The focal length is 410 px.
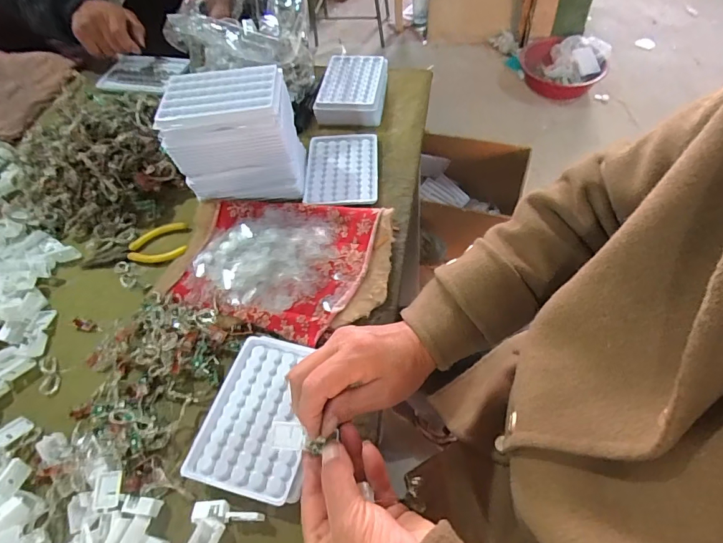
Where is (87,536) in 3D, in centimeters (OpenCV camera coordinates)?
(-21.4, 20.9, 34.1)

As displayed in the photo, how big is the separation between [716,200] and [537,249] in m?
0.147

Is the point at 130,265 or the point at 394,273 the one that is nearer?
the point at 394,273

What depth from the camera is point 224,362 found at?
42.2cm

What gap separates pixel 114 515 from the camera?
0.343 metres

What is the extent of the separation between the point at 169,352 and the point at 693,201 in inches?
17.18

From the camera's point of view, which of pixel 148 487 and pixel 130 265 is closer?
pixel 148 487

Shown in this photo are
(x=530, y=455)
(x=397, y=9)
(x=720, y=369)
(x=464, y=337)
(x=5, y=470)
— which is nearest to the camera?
(x=720, y=369)

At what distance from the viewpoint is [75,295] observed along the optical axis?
49.1cm

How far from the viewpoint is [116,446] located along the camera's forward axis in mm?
374

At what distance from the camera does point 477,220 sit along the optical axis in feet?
3.296

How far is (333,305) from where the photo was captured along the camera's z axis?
0.427 metres

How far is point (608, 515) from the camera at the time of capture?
198 mm

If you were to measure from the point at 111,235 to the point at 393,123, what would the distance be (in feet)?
1.310

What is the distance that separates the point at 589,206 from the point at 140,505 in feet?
1.442

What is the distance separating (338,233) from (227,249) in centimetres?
12.5

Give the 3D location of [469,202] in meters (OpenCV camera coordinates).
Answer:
(0.347, -0.220, 1.265)

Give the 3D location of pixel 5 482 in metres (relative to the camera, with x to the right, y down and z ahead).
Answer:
(-0.293, 0.175, 0.365)

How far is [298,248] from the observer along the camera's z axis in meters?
0.467

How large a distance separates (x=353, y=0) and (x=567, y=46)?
48.83 inches

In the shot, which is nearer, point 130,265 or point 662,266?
point 662,266

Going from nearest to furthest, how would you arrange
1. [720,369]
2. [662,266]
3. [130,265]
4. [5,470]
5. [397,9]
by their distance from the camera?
[720,369] → [662,266] → [5,470] → [130,265] → [397,9]

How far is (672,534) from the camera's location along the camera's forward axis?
175mm
